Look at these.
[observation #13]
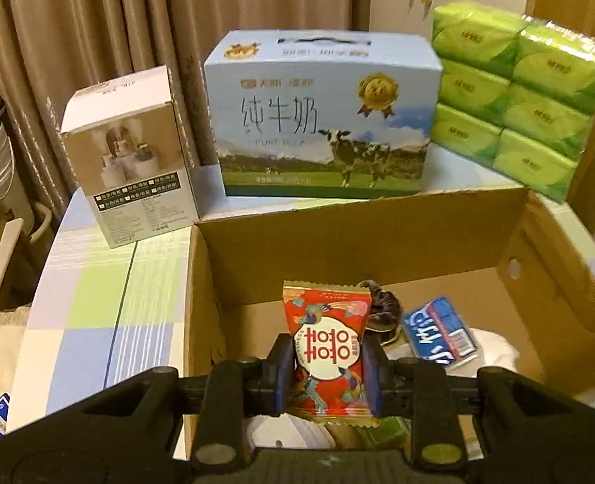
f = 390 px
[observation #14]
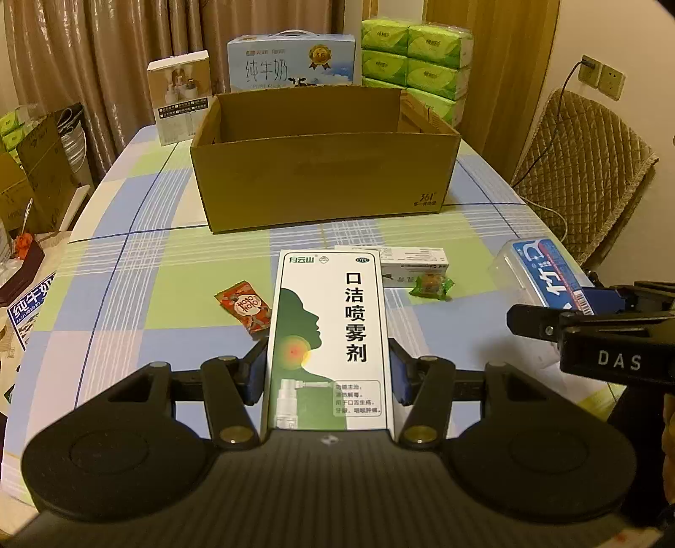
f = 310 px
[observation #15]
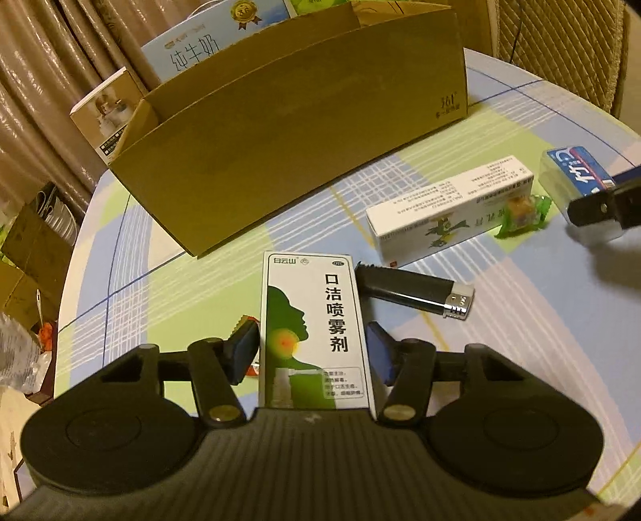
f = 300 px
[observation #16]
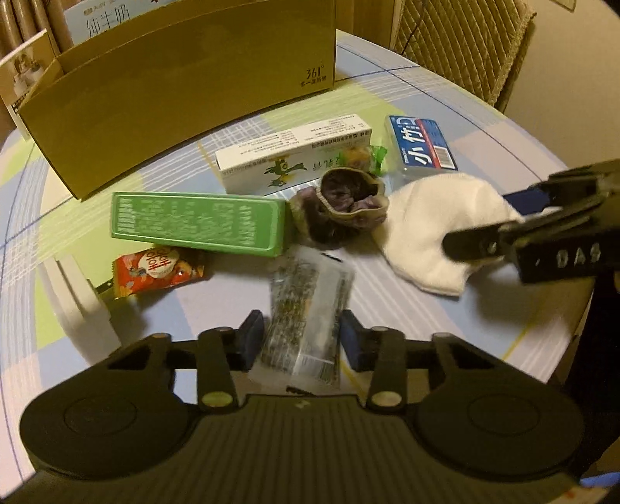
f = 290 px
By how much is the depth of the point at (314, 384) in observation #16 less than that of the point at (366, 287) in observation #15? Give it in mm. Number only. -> 59
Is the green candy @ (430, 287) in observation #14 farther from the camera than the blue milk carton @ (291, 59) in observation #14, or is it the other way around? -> blue milk carton
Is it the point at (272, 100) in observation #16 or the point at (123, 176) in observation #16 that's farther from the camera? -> point at (272, 100) in observation #16
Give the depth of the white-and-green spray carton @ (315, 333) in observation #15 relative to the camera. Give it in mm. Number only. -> 142
